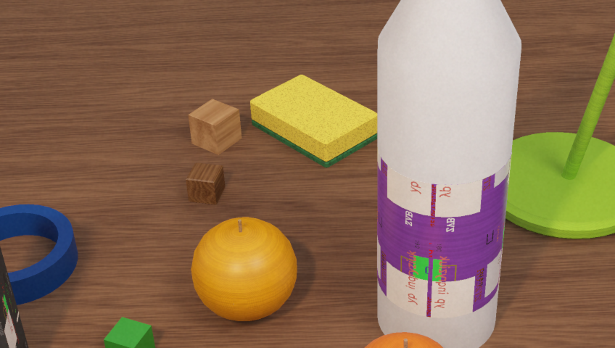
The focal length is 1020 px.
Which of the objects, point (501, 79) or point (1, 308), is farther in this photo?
point (1, 308)

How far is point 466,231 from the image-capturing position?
66.5 cm

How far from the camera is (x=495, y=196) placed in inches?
26.08

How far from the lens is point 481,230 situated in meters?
0.671

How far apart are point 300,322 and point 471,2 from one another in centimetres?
29.2

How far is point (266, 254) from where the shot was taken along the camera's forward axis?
73.3 cm

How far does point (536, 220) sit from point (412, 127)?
0.248 meters

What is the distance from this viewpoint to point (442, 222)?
2.163 feet

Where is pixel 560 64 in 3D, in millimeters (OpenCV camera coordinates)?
(263, -114, 1060)

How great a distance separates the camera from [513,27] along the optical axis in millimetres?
619

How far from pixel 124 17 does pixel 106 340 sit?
0.555 metres

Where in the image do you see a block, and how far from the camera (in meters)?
(215, 126), 0.931 meters

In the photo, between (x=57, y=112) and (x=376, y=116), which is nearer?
(x=376, y=116)

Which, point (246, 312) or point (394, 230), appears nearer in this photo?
point (394, 230)

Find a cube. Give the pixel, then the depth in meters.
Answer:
[205, 183], 0.876 meters

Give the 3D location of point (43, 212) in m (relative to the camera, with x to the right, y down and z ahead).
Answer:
(-0.219, 0.032, 0.850)

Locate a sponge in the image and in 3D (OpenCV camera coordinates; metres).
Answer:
(314, 120), at (0.006, -0.049, 0.939)

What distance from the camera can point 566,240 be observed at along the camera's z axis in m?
0.832

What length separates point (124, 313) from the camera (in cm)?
78.3

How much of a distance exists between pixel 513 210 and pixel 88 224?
0.359 meters
